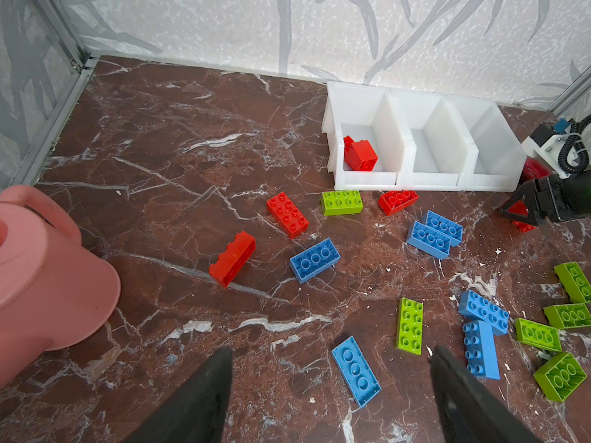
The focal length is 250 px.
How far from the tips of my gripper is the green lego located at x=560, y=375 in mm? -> 421
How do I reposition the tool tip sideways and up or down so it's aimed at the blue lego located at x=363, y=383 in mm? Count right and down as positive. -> (41, 208)
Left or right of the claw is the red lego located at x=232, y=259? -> left
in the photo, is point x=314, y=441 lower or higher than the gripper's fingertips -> lower
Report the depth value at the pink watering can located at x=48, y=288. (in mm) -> 202
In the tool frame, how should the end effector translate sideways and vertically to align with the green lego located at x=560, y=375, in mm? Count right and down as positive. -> (314, 240)
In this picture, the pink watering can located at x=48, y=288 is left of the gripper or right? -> left
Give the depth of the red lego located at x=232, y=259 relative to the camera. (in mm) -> 308
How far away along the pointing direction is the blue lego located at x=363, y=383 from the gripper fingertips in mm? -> 122
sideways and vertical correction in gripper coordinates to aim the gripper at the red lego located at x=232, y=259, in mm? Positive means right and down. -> (-119, 91)
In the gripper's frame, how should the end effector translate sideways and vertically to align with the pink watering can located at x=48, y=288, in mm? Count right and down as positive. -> (-229, 49)
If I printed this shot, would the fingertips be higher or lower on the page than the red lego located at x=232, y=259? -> lower
